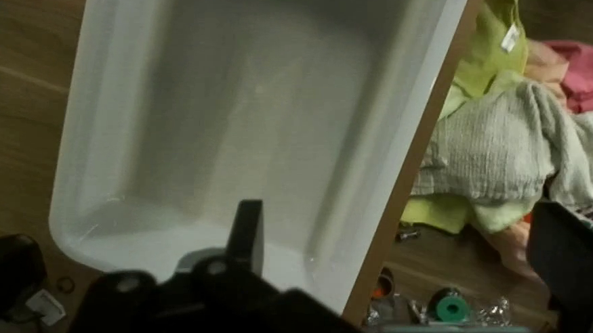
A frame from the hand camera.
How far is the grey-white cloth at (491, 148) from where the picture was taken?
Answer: 26 inches.
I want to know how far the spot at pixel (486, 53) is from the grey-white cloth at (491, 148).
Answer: 5 inches.
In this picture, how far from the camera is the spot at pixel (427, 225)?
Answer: 30 inches.
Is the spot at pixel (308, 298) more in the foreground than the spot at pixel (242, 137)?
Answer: Yes.
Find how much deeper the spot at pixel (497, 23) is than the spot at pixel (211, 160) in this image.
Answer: 7 inches.
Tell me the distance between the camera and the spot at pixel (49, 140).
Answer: 32 inches.
